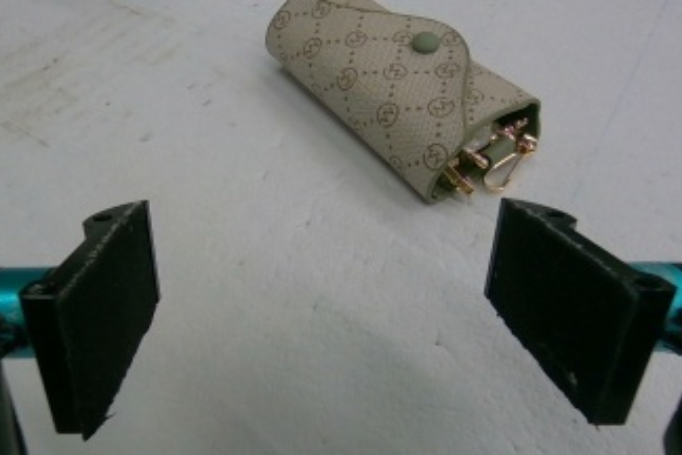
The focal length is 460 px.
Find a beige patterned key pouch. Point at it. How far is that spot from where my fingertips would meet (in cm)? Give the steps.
Where the fingertips would meet: pixel (321, 279), depth ~ 11.2 cm
Beige patterned key pouch: pixel (438, 114), depth ~ 15.0 cm
Ahead = object depth - fingertip depth = 15.0 - 11.2 = 3.8 cm
Right of the fingertips ~ 4.2 cm
Down from the fingertips ~ -5.2 cm
Straight-line distance = sqrt(ahead**2 + right**2 + down**2) = sqrt(3.8**2 + 4.2**2 + (-5.2)**2) = 7.7 cm
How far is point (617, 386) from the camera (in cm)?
7.6
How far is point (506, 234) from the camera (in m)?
0.102
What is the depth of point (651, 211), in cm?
16.4
